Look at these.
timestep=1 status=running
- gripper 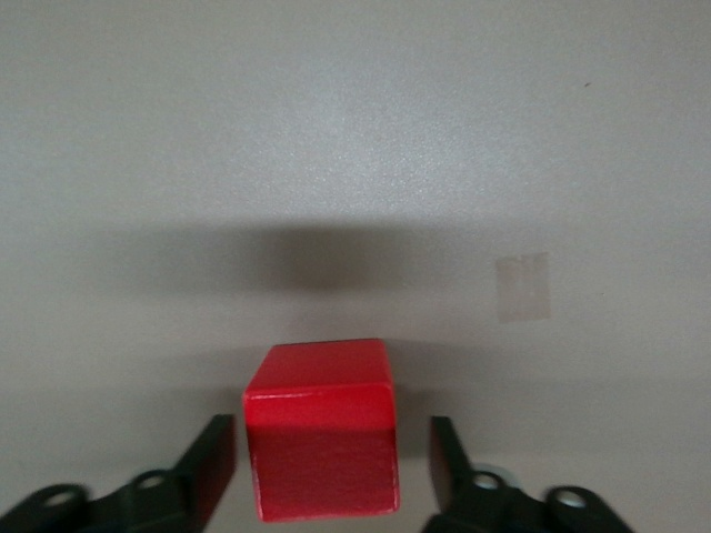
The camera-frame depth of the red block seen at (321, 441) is 14.6 cm.
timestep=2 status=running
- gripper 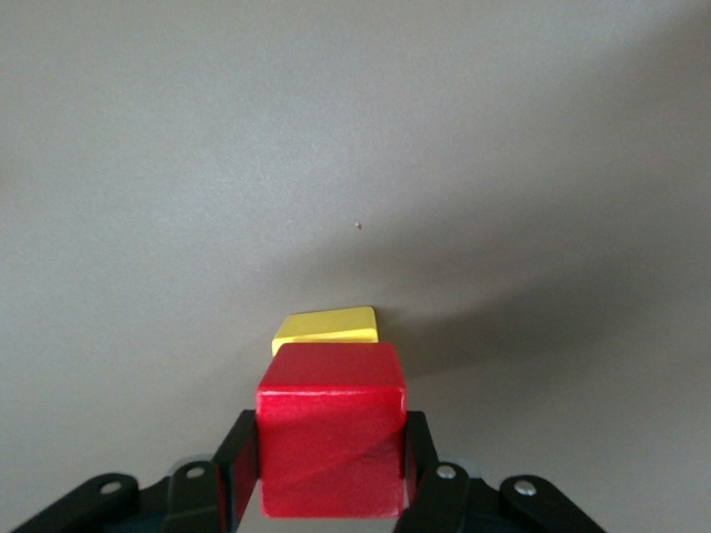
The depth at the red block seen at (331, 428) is 15.0 cm.
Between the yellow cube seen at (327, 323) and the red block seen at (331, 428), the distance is 7.6 cm.
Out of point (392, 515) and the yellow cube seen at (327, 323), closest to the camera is point (392, 515).
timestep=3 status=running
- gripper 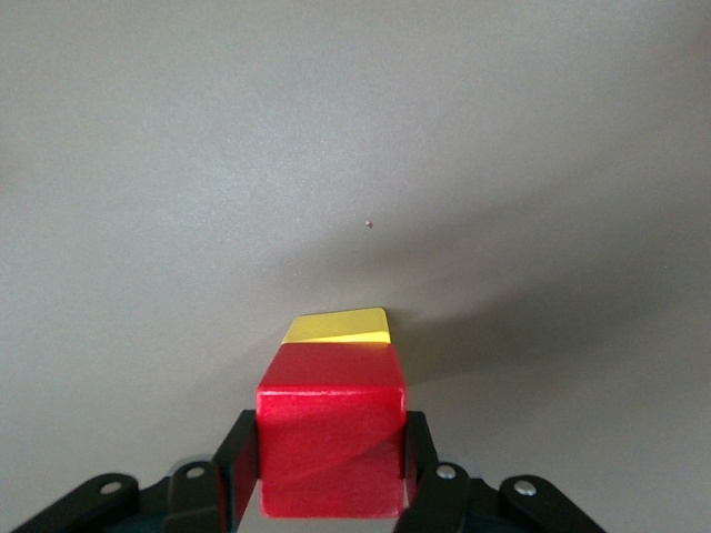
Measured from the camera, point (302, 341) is 20.0 cm away.
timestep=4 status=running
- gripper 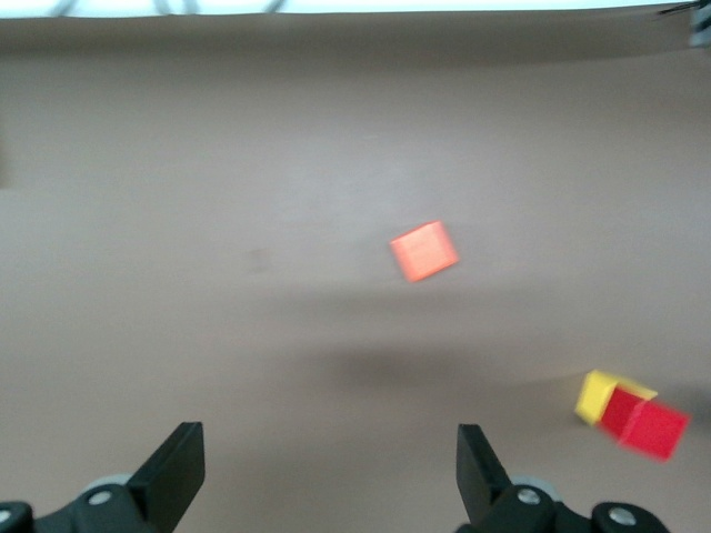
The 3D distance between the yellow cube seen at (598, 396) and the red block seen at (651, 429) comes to 6.8 cm.
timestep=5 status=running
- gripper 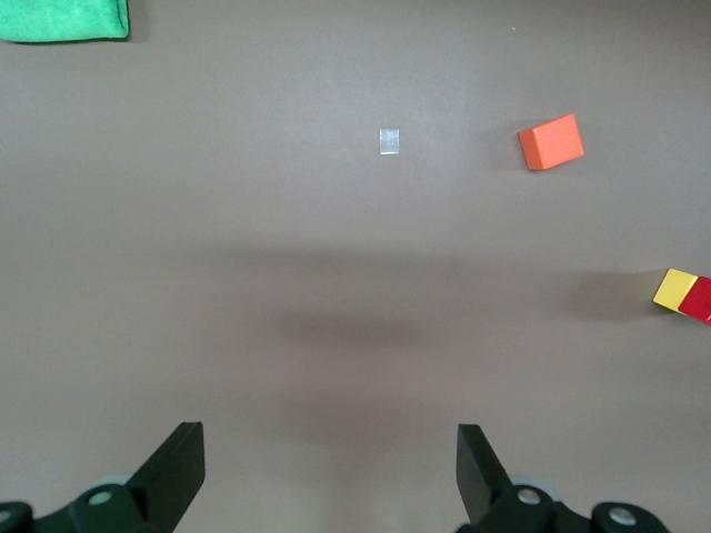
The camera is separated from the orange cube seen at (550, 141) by 49.3 cm.
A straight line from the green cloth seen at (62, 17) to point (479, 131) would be 50.4 cm long.
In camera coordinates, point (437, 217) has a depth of 56.0 cm.
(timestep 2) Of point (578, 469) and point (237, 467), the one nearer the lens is point (237, 467).
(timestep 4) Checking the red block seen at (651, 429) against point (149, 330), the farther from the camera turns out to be point (149, 330).
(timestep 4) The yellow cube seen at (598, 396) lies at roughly 47.7 cm from the camera.
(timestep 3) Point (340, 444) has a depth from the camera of 15.0 cm.
